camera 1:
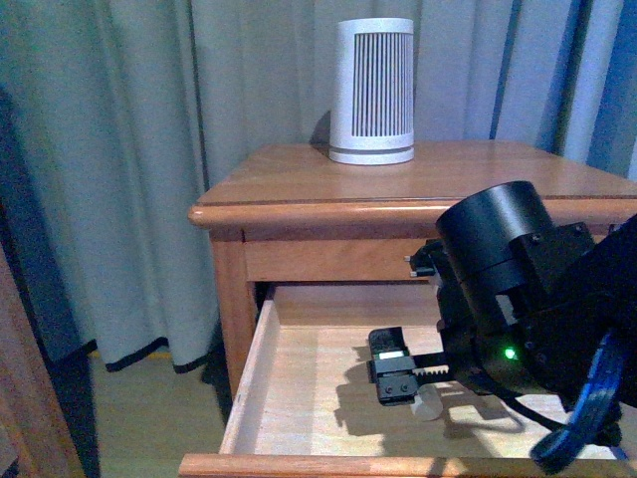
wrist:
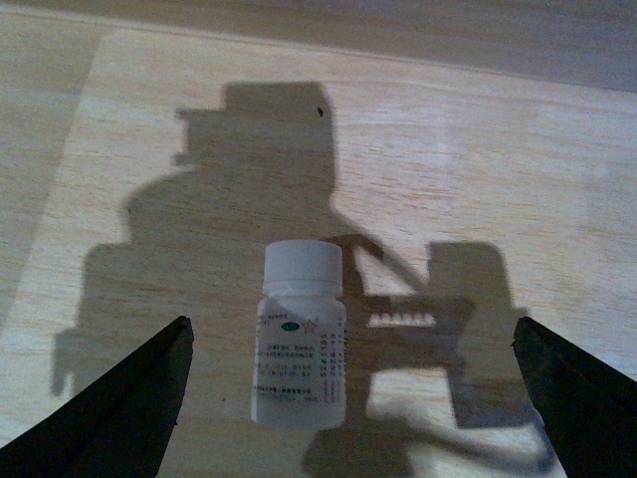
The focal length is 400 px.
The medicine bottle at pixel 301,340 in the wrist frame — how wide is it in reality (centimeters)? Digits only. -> 2.8
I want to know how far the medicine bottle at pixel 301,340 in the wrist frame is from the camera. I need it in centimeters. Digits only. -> 11.6
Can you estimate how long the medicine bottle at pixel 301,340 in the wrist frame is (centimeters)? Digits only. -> 5.5
